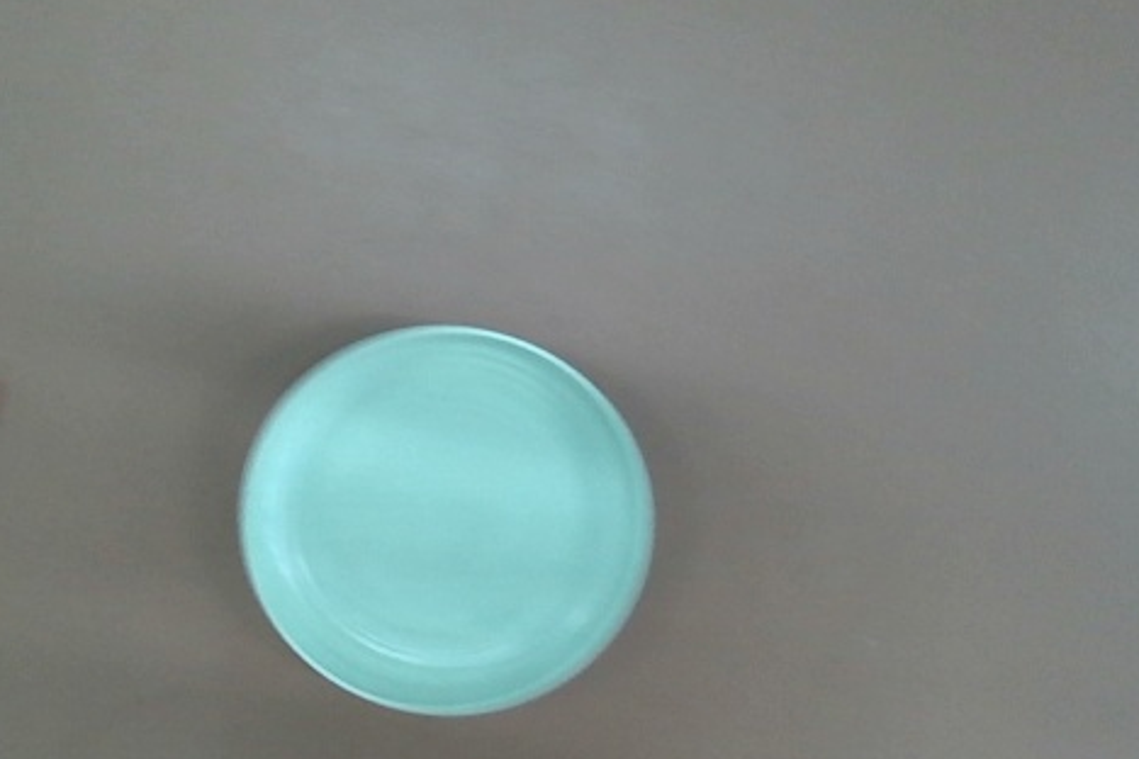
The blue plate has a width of 19.9 cm.
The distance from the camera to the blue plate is 47.9 cm.
